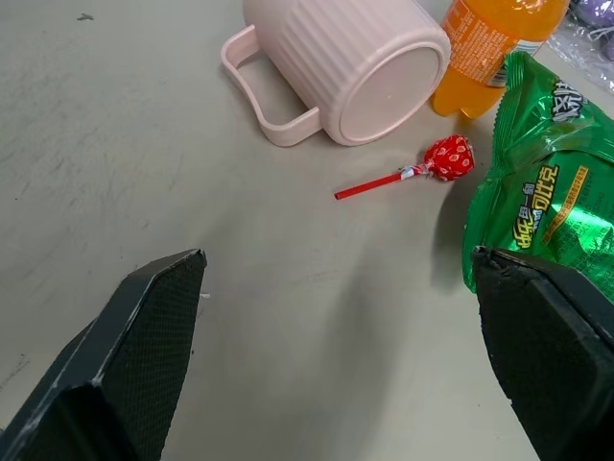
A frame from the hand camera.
<question>Okay, how far behind point 102,338 does point 530,165 sit in centimeters?</question>
<answer>about 11.4 centimetres</answer>
<question>how much further is the red lollipop at 442,158 than point 330,386 from the cam
(in centimeters)</question>
<answer>about 5.2 centimetres</answer>
<question>distance point 35,105 and the red lollipop at 442,158
(in centimeters)</question>
<answer>about 21.8 centimetres</answer>
<question>Give an estimate of the distance between point 102,338 and point 433,154. (in centimeters)</question>
<answer>about 19.5 centimetres</answer>
<question>point 268,243 further from lens than point 433,154</question>
<answer>no</answer>
